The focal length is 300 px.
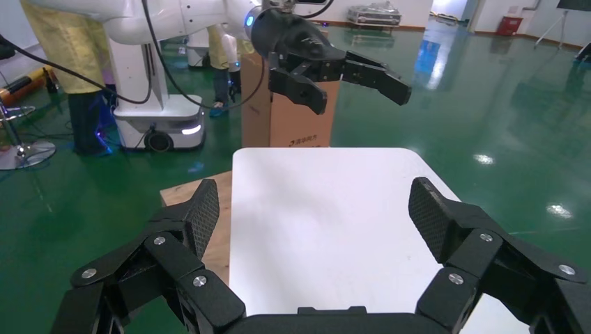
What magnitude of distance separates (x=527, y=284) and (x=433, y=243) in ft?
0.12

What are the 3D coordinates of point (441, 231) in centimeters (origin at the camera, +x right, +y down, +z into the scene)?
(5.6, 2.4, 11.8)

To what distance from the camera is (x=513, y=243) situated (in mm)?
96

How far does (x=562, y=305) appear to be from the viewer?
77 mm

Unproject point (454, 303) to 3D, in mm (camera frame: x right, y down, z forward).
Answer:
(38, 32, 72)

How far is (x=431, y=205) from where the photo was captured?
0.417ft

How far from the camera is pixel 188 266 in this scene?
0.287 ft

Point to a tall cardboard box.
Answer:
(295, 128)

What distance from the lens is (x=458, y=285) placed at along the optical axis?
0.255 ft

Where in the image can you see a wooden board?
[221,241]

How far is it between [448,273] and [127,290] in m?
0.09

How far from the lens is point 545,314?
0.278 ft

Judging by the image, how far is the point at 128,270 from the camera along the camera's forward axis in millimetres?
94

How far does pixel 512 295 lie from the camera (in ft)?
0.31
